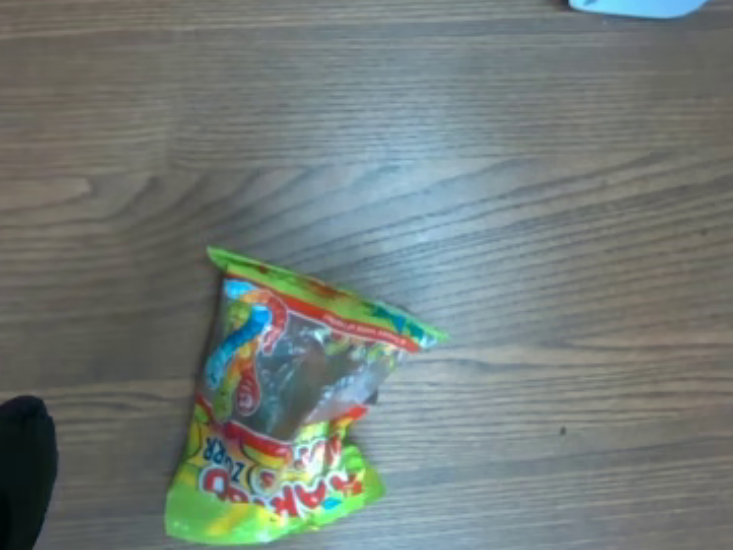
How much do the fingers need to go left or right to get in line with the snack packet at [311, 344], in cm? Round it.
left 5
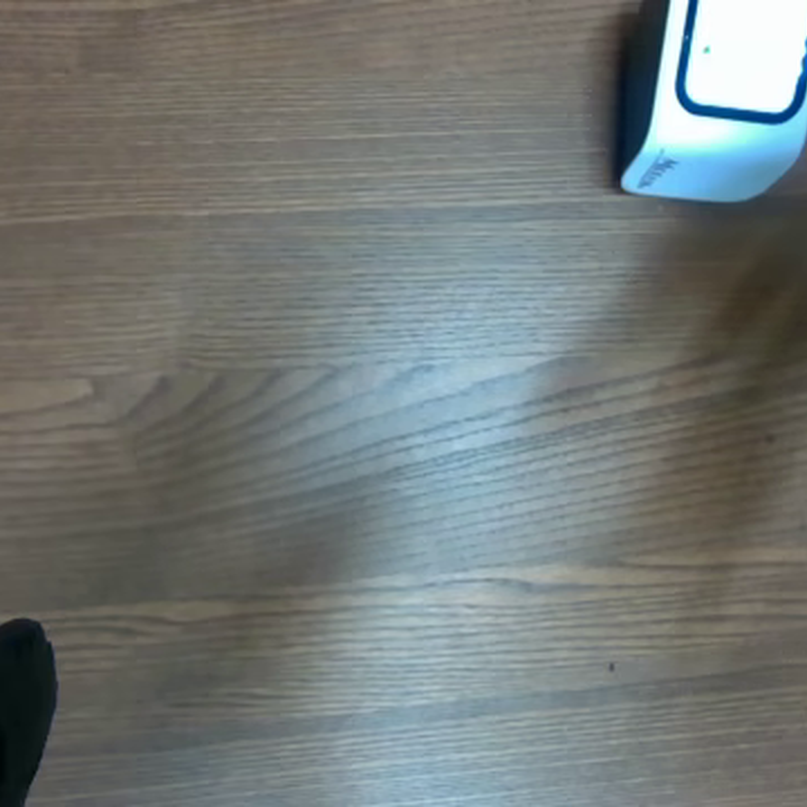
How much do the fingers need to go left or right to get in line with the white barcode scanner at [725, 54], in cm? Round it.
right 15
